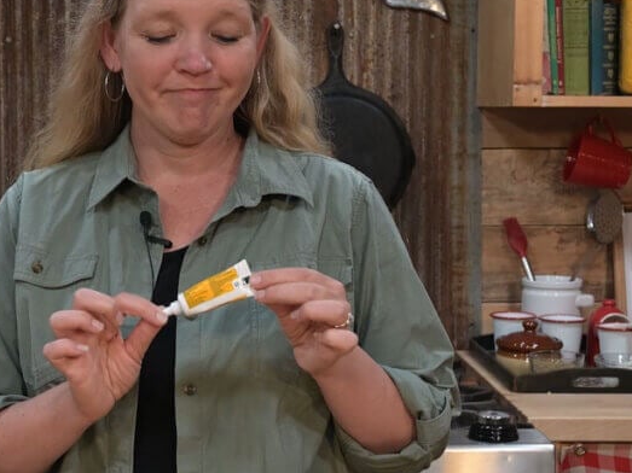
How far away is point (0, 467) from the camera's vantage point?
1.24 meters

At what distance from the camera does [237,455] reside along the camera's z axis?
1261 millimetres

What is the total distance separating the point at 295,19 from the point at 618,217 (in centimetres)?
79

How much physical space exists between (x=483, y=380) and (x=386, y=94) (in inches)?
25.0

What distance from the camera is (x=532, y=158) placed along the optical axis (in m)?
2.54

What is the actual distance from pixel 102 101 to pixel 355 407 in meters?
0.48

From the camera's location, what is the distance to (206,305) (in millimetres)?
1175

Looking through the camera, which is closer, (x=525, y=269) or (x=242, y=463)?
(x=242, y=463)

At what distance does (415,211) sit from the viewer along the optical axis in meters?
2.52

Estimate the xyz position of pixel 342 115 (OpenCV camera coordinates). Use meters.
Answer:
(0.05, -0.25, 2.45)

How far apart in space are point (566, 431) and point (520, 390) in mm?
197

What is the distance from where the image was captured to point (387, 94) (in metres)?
2.49

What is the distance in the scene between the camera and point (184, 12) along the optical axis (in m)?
1.24

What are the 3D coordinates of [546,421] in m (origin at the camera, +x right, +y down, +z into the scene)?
(0.37, 0.30, 1.94)

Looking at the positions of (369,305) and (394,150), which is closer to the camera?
(369,305)

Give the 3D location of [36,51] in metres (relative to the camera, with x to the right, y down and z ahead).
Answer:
(-0.58, -0.38, 2.41)

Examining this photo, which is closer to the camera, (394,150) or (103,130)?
(103,130)

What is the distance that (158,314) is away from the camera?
1.14 metres

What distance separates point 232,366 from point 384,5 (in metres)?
1.36

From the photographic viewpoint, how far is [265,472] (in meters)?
1.27

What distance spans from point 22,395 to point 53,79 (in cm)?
119
